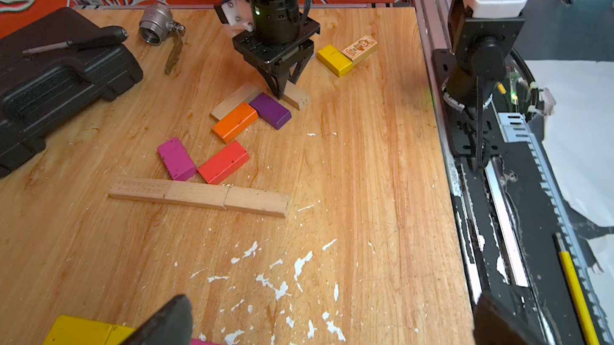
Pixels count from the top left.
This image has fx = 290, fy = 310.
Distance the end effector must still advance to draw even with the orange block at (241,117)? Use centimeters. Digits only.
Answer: 32.5
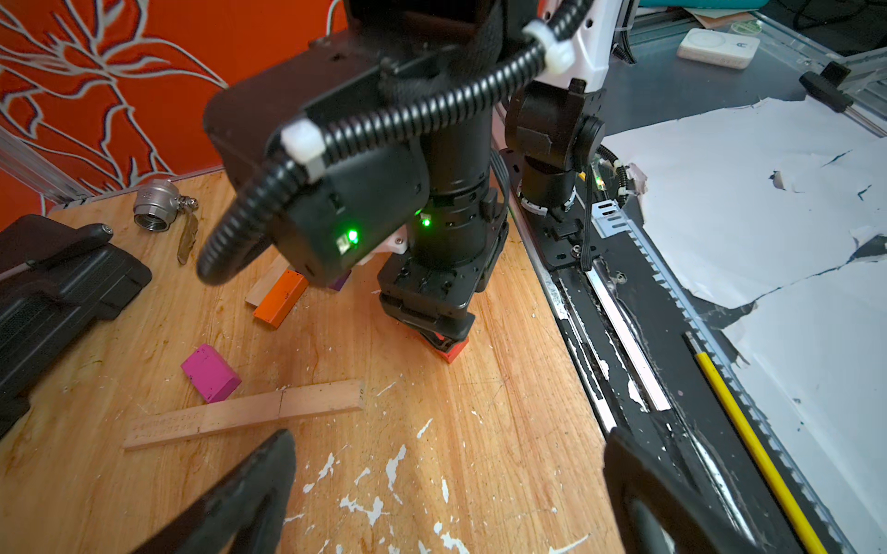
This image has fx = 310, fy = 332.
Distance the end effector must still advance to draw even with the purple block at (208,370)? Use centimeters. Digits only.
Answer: 17.7
